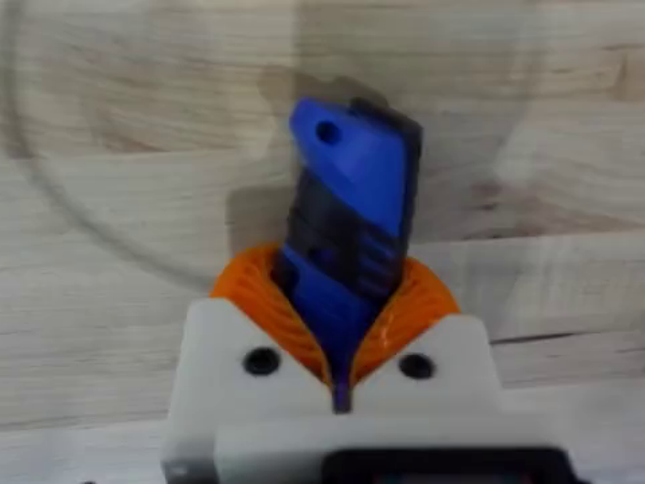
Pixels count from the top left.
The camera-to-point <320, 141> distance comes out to 17 centimeters.
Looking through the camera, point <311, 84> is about 17 centimeters away.
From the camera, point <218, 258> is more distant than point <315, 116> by 4 centimeters.
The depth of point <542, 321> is 24 centimeters.
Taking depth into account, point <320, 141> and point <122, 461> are 20 centimeters apart.
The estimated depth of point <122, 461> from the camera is 26 centimeters.
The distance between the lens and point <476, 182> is 20 centimeters.
